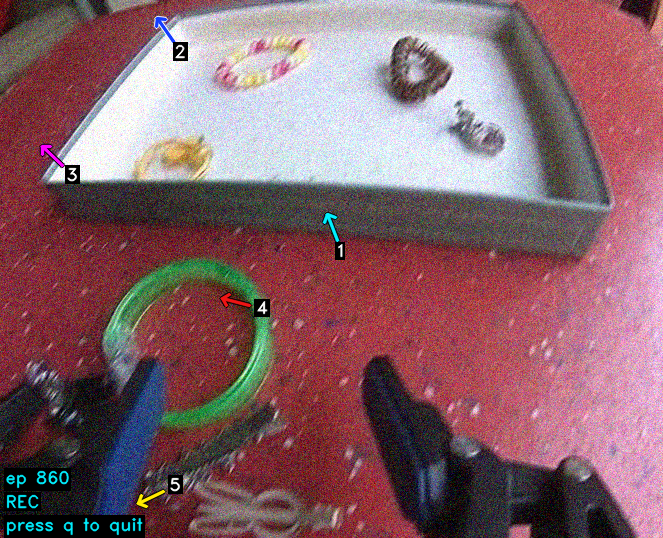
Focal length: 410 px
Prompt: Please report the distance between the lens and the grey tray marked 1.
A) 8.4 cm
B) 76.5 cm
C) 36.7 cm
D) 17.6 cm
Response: D

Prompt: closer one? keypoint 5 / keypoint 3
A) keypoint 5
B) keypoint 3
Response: A

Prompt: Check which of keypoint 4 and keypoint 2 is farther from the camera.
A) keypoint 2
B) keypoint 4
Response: A

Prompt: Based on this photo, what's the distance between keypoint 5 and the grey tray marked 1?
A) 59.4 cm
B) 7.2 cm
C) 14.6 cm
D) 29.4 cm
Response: C

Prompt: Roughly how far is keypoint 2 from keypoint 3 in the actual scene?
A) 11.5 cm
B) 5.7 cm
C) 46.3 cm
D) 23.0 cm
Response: D

